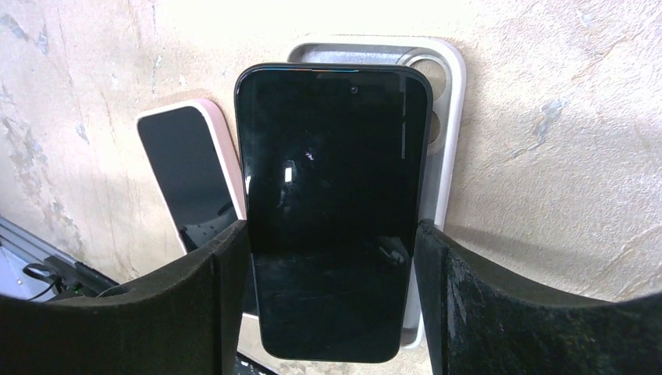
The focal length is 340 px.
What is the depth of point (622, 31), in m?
0.098
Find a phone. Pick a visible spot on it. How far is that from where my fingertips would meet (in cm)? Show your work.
Where the fingertips would meet: pixel (333, 227), depth: about 15.0 cm
Phone: pixel (334, 119), depth: about 12.3 cm
Forward = object depth - fingertip depth = 12.3 - 15.0 = -2.7 cm
Right of the fingertips: about 0.1 cm
Down from the fingertips: about -4.2 cm
Distance = sqrt(forward^2 + right^2 + down^2) = sqrt((-2.7)^2 + 0.1^2 + (-4.2)^2) = 5.0 cm
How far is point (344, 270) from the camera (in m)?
0.150
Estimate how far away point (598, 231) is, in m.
0.122
